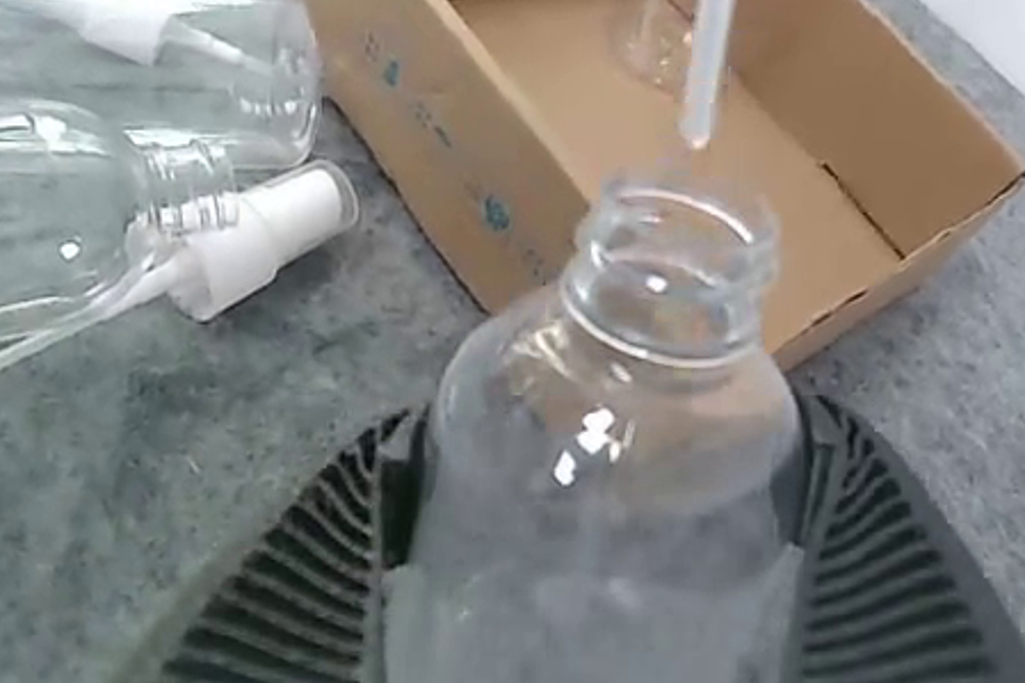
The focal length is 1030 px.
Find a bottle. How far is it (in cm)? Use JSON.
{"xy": [596, 567], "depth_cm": 11.1}
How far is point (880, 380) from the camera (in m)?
0.326
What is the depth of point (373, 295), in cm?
25.3
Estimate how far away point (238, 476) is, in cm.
21.1
